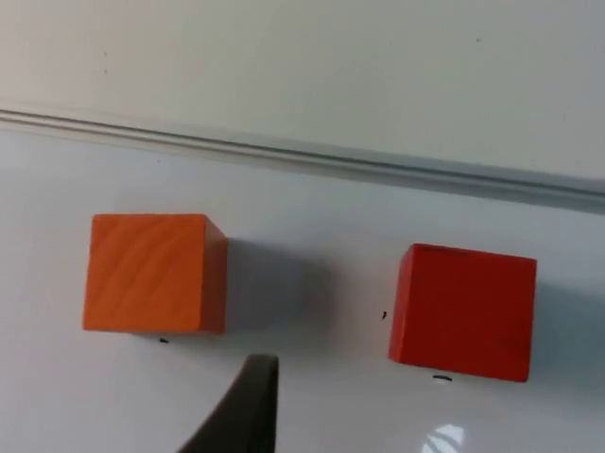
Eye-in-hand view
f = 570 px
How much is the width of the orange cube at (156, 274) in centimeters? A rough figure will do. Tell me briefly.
Edge to edge, the orange cube at (156, 274) spans 6 cm.
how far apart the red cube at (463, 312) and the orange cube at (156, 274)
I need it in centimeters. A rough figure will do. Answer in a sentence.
Between the red cube at (463, 312) and the orange cube at (156, 274), the distance is 13 cm.
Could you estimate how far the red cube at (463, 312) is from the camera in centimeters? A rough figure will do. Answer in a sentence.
The distance between the lens and the red cube at (463, 312) is 23 cm.
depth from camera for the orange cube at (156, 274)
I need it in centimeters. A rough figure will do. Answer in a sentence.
As far as I can tell, the orange cube at (156, 274) is 24 cm from the camera.
